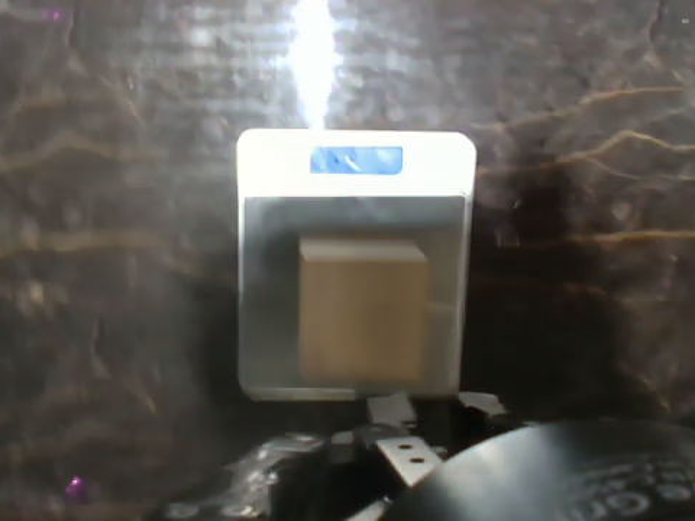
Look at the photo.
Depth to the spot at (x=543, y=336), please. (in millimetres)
327

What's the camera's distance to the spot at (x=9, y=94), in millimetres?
288

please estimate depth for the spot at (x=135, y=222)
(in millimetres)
304

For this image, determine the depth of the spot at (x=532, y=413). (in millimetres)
335

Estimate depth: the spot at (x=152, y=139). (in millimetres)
296

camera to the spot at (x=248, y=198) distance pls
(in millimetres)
295

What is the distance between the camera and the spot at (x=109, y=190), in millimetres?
300

